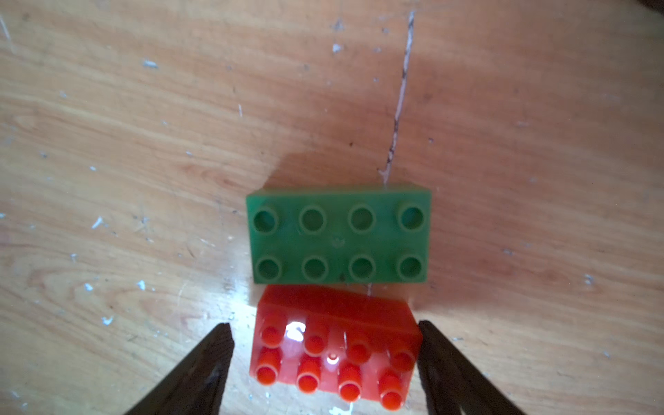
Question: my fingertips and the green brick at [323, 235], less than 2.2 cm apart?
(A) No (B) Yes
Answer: A

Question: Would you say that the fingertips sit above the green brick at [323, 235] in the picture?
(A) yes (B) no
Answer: B

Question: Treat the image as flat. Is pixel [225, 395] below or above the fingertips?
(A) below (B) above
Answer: A

